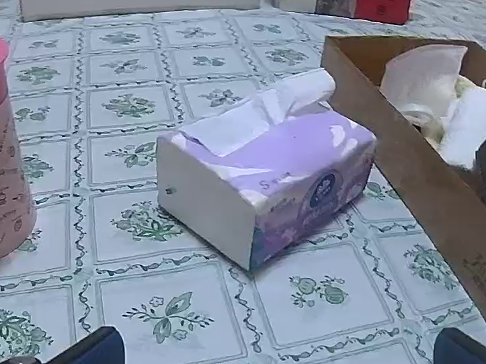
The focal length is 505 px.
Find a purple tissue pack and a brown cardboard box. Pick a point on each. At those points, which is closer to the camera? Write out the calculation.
Purple tissue pack: pixel (274, 176), depth ≈ 31.4 cm
Brown cardboard box: pixel (461, 216), depth ≈ 34.6 cm
Compare the depths: 31.4 < 34.6
Closer to the camera: purple tissue pack
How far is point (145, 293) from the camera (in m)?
0.32
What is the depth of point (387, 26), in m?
0.75
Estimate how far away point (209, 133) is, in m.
0.34
